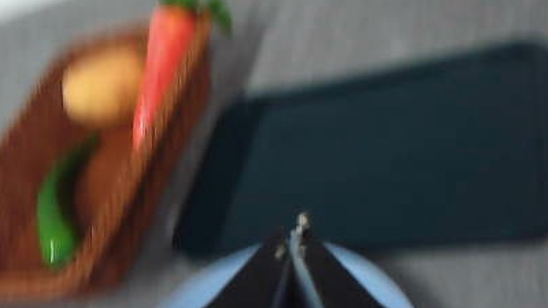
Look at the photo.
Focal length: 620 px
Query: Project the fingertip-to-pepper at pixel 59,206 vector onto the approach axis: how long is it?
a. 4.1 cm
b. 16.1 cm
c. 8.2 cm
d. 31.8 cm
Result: d
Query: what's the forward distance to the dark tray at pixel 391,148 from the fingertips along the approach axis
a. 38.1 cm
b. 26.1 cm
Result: b
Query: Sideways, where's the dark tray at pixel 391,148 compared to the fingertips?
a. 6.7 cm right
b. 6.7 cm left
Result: a
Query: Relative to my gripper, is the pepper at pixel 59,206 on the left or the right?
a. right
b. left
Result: b
